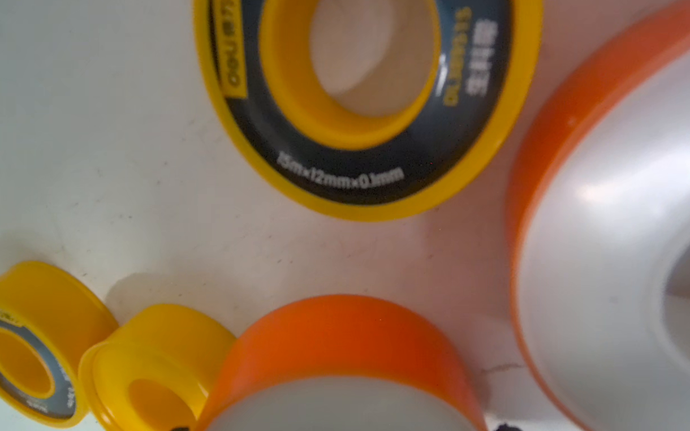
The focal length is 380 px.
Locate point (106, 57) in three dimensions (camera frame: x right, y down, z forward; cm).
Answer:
(-5.7, -3.5, 9.5)

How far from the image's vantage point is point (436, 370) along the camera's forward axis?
0.253 feet

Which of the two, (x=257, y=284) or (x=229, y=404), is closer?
(x=229, y=404)

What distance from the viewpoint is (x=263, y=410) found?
7.3 cm

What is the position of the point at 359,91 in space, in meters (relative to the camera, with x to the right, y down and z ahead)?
(0.003, -0.023, 0.078)

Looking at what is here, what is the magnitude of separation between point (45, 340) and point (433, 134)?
128 millimetres

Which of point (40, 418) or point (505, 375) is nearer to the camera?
point (505, 375)

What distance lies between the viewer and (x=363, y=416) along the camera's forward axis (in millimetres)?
72

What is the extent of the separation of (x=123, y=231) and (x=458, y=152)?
0.101m

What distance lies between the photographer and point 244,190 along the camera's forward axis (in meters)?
0.097

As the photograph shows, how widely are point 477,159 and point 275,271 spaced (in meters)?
0.063

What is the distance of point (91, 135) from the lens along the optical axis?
105 millimetres

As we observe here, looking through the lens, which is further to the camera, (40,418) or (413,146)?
(40,418)

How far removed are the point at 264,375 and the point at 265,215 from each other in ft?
0.126

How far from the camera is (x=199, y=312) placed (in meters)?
0.119

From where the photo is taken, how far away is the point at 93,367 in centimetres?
11.9

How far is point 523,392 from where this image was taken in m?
0.094

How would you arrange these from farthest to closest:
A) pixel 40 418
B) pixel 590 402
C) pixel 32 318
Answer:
pixel 40 418 > pixel 32 318 > pixel 590 402

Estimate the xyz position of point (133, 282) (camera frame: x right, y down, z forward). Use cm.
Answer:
(-6.8, 2.0, 12.3)

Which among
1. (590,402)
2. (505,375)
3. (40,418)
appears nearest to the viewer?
(590,402)

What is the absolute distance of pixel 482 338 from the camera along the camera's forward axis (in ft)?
0.301

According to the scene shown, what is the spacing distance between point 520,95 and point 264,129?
4.2 cm

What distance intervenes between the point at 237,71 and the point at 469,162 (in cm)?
4.2
